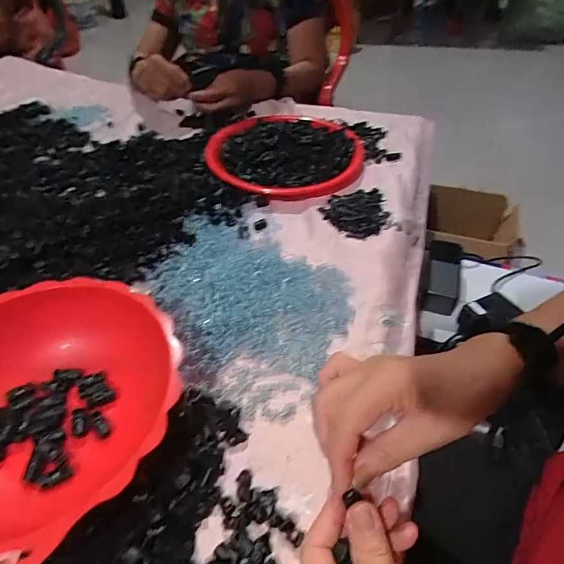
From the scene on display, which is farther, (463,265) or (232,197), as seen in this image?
(463,265)

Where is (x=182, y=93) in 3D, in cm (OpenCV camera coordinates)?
(-19.2, -36.6, 81.7)

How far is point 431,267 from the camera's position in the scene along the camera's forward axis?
708mm

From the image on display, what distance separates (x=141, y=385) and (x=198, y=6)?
39.84 inches

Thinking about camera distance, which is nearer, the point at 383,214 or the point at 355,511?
the point at 355,511

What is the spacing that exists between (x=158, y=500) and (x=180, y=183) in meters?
0.450

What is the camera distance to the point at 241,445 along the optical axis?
0.385 m

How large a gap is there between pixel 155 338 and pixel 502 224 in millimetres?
1170

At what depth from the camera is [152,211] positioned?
0.572m

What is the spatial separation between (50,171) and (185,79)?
301 millimetres

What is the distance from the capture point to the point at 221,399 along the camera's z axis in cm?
41.0

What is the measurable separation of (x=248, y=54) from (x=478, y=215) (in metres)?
0.790

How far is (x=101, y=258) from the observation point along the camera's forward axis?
538 mm

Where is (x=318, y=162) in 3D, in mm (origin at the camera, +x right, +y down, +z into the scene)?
(60, -195, 687)

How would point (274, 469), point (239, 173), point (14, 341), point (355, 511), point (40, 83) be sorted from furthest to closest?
1. point (40, 83)
2. point (239, 173)
3. point (14, 341)
4. point (274, 469)
5. point (355, 511)

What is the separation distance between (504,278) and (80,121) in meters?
0.866

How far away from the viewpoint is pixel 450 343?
65.3 centimetres

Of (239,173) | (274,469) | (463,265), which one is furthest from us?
(463,265)

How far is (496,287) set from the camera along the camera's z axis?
29.02 inches

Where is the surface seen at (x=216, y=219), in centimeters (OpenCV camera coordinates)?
(-9.3, -8.8, 59.7)

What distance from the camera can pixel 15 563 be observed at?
0.264 meters

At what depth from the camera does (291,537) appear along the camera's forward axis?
330 mm

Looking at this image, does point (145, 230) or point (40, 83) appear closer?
point (145, 230)
